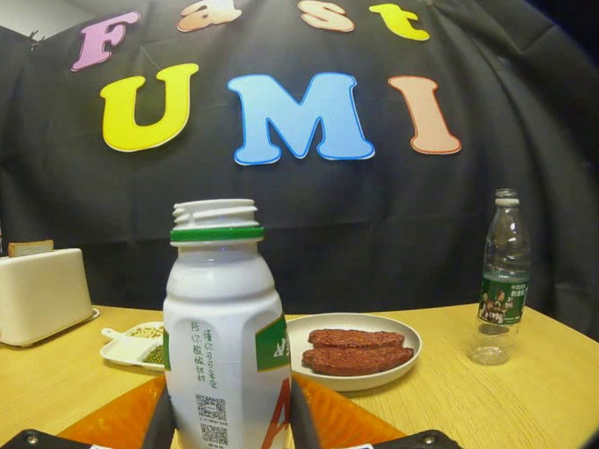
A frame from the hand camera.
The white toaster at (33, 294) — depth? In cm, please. 32.2 cm
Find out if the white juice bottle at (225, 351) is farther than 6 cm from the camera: yes
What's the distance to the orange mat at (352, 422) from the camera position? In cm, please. 8.7 cm
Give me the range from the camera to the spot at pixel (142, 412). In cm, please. 8.1 cm
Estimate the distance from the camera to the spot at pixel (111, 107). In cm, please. 64.6 cm
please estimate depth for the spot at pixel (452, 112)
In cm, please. 69.1 cm
